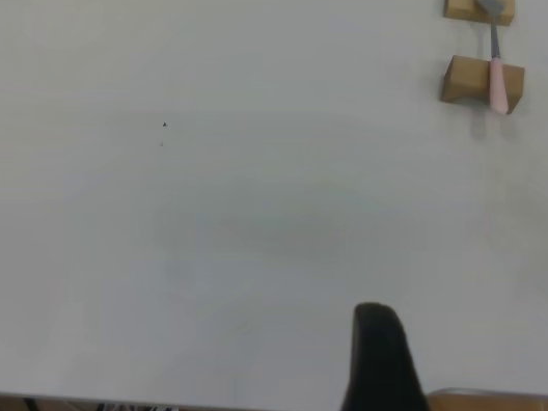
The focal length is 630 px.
- the point at 149,378 depth estimate: 46 centimetres
- depth at the point at 251,137: 56 centimetres
- real distance the point at 251,137 to the point at 149,378: 22 centimetres
